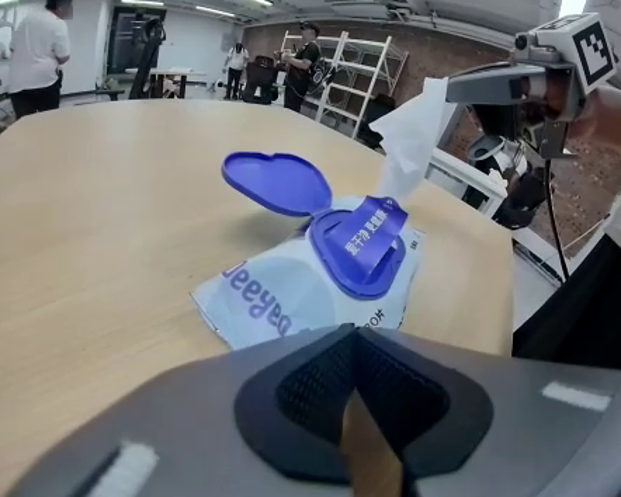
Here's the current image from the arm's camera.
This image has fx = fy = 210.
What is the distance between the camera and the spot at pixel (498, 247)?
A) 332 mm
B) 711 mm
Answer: A)
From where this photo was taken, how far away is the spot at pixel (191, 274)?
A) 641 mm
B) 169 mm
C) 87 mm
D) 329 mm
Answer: B)
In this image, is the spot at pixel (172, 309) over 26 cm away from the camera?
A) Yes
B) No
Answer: B)
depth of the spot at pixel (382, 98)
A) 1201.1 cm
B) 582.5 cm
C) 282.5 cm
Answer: C)
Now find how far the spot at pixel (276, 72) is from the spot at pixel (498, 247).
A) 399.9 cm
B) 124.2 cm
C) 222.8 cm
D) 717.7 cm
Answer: A)
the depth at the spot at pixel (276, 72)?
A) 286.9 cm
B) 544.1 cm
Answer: A)
